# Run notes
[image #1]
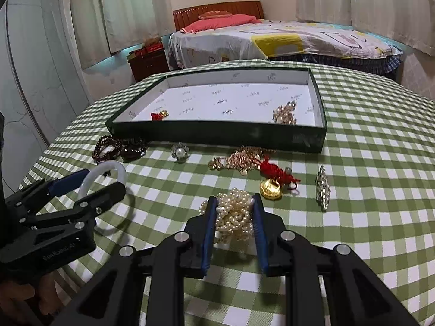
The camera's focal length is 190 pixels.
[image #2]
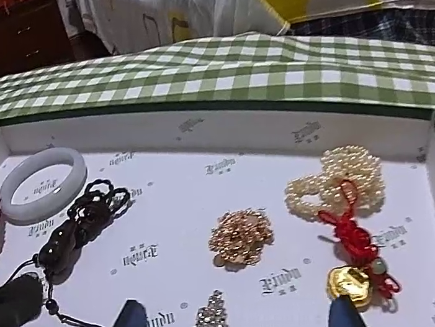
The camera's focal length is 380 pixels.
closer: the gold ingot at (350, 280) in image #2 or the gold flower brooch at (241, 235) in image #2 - the gold ingot
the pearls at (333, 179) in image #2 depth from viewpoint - 18.3 cm
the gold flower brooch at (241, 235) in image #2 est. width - 3.2 cm
